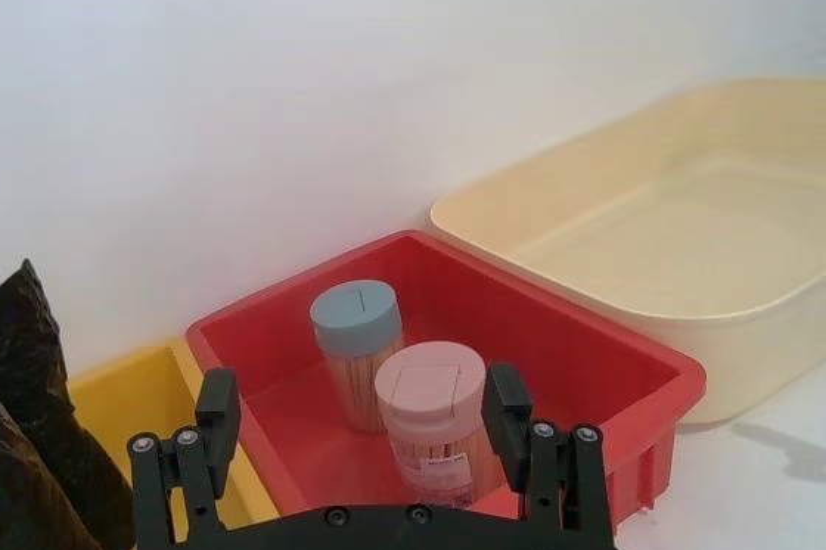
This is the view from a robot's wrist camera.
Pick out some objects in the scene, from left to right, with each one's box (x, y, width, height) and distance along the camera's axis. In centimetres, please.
1. red plastic bin: [187, 232, 518, 290]; 30.2 cm
2. blue lid toothpick container: [310, 280, 93, 154]; 31.3 cm
3. pink lid toothpick container: [375, 342, 128, 165]; 25.1 cm
4. beige plastic basin: [432, 80, 394, 343]; 48.0 cm

